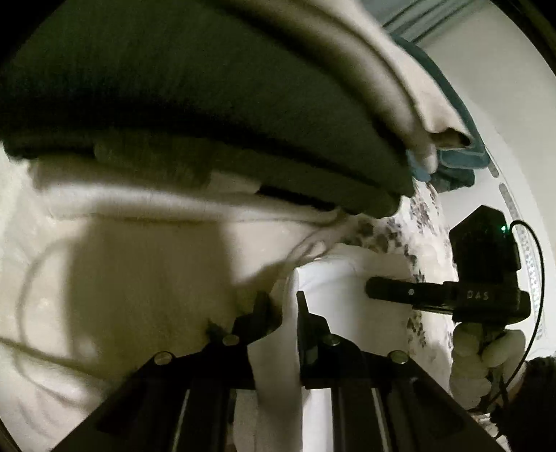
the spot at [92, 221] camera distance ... 101 mm.
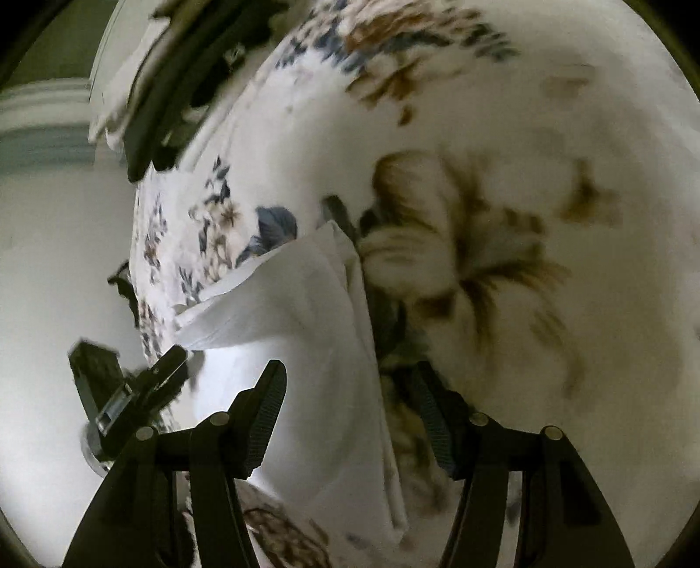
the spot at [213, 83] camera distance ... 228 mm.
